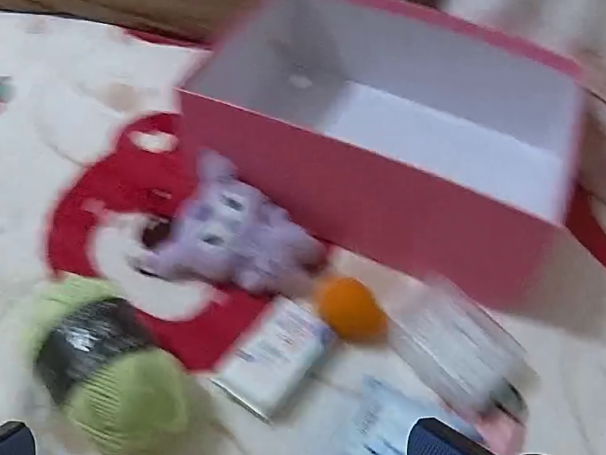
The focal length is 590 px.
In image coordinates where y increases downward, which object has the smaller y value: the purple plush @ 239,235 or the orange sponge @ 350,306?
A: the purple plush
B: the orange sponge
A
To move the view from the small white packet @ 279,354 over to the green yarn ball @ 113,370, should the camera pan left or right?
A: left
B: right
A
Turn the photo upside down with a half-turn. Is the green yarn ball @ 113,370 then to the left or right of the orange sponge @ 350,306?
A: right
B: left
A
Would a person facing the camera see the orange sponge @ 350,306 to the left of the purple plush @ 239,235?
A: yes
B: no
A
